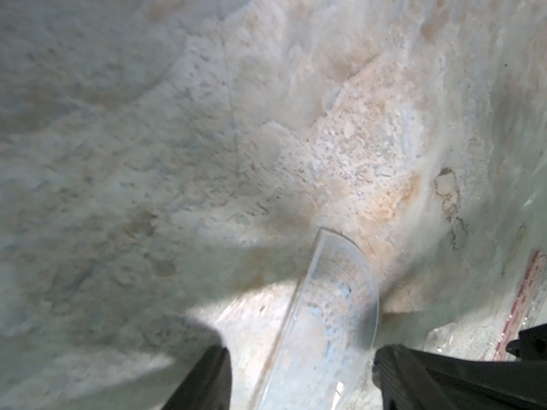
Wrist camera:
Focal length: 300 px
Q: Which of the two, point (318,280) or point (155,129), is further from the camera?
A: point (318,280)
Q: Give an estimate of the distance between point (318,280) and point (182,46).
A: approximately 3.3in
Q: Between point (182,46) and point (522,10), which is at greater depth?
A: point (522,10)
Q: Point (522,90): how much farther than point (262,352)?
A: approximately 1.4in
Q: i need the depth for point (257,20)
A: approximately 3.0in
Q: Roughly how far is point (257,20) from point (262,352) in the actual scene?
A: approximately 4.0in
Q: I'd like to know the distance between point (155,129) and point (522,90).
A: approximately 7.3in
